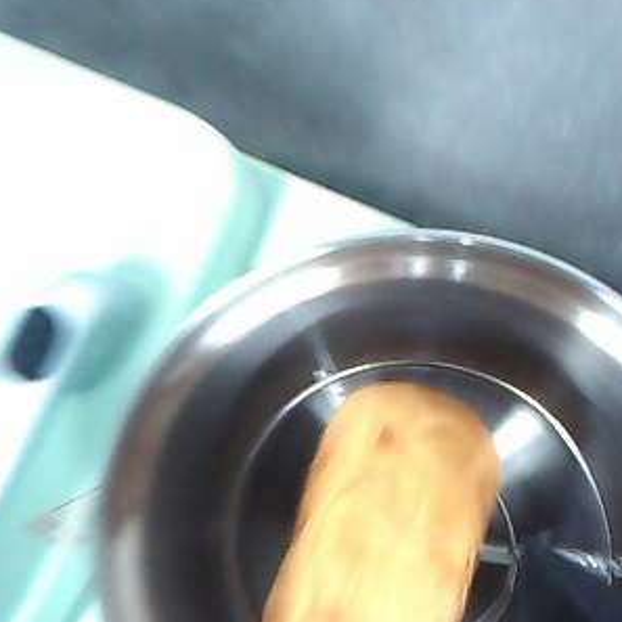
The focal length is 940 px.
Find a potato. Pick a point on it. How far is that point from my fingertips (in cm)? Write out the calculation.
Where the fingertips would meet: at (252, 578), depth ~ 12.3 cm
Potato: at (365, 604), depth ~ 22.4 cm
Ahead = object depth - fingertip depth = 22.4 - 12.3 = 10.1 cm
Right of the fingertips ~ 2.8 cm
Down from the fingertips ~ 3.1 cm
Total distance = sqrt(ahead**2 + right**2 + down**2) = sqrt(10.1**2 + 2.8**2 + 3.1**2) = 10.9 cm
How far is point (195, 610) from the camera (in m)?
0.246
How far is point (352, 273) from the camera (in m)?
0.222
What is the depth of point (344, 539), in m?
0.227
